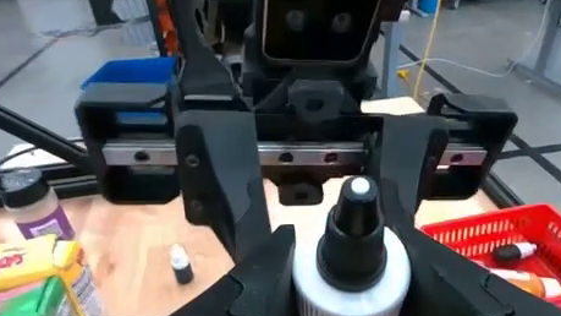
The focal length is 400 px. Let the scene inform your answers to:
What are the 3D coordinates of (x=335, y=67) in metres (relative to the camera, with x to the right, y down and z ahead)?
(0.025, -0.040, 0.176)

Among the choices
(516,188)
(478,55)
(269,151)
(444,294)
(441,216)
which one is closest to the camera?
(444,294)

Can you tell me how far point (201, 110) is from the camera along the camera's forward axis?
0.149 m

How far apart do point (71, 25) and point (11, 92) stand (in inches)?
70.05

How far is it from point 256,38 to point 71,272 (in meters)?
0.257

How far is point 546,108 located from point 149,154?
2856 millimetres

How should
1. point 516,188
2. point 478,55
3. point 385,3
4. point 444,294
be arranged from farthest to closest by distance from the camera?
point 478,55 > point 516,188 > point 385,3 > point 444,294

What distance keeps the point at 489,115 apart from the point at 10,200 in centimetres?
45.4

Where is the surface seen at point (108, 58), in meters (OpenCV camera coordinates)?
(-1.554, -0.898, 3.695)

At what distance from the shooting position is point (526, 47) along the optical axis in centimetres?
332.7

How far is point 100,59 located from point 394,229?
4.034 m

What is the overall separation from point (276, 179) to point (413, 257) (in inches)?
4.51

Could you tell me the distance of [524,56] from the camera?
2.967 meters

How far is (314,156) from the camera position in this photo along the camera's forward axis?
0.571ft

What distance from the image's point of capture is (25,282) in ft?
0.986

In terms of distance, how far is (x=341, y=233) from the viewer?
0.076 metres

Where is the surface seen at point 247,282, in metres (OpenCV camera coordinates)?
(-0.006, 0.022, 0.070)

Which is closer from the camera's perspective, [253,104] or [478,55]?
[253,104]

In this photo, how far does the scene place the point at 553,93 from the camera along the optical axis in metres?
2.575

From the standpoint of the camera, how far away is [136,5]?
2.477 meters

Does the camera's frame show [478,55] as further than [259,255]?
Yes

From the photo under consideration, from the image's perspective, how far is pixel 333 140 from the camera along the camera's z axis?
0.581 feet

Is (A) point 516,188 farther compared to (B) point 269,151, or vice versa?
(A) point 516,188
